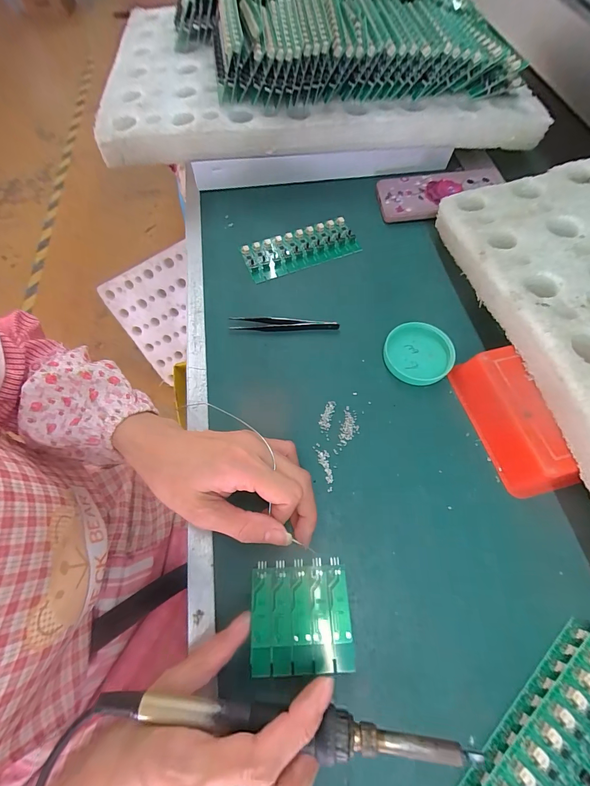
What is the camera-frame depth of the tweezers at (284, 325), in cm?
34.8
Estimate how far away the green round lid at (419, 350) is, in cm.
33.0
